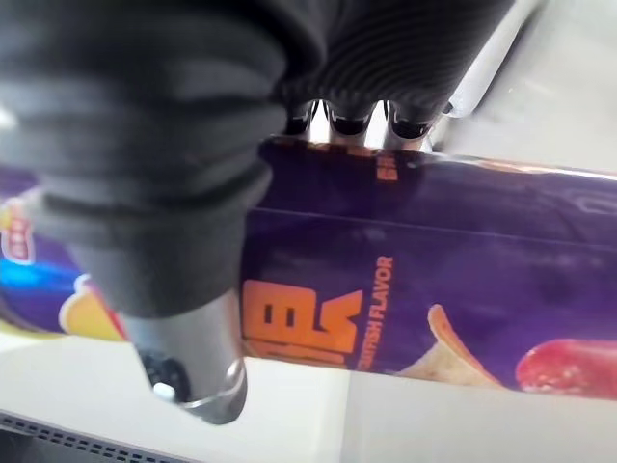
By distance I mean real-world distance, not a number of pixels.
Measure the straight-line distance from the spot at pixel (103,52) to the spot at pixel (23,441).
I'd say 80 cm.
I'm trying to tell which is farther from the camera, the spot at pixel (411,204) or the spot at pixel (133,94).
Looks like the spot at pixel (411,204).
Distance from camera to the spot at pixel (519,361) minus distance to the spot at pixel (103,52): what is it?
The spot at pixel (519,361) sits 4 cm further back.
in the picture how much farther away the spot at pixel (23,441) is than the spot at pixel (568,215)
Looks like 45 cm.
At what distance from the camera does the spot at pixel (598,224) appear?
I'd estimate 7 cm.
